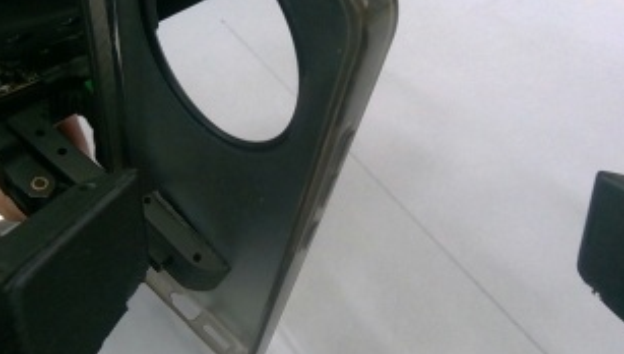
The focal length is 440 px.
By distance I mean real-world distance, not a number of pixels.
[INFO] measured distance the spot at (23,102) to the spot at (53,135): 0.6 in.
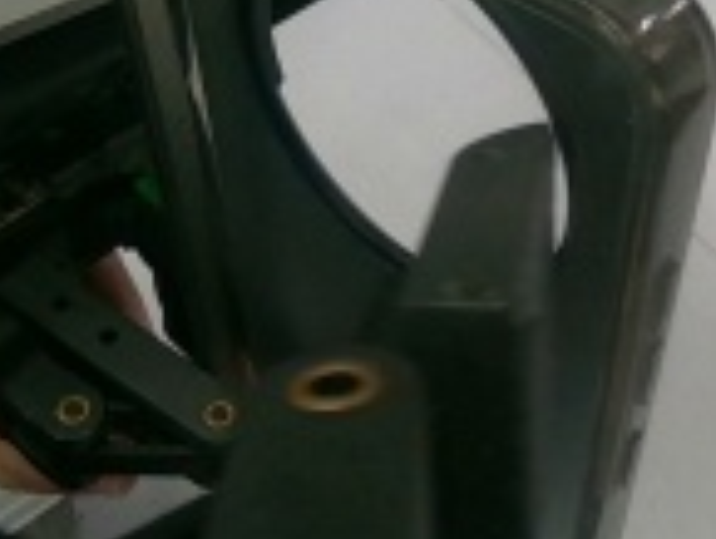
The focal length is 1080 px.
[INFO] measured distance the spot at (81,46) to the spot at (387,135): 9.5 in.
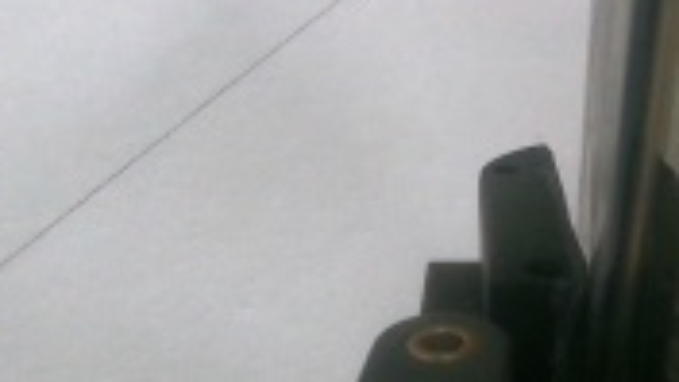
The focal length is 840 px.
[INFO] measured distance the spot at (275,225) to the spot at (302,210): 0.3 in.
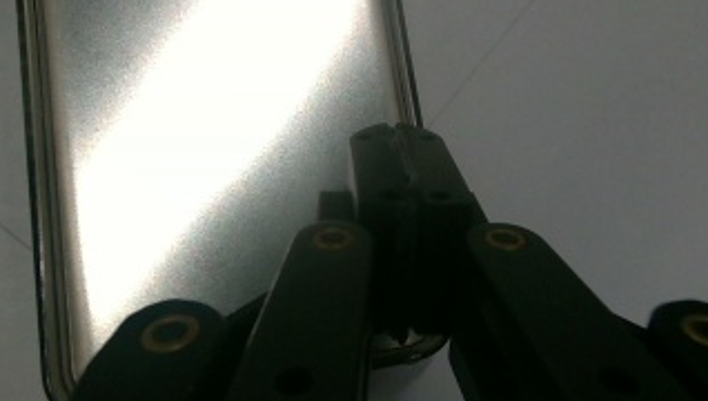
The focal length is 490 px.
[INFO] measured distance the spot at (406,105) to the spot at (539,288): 2.7 in.
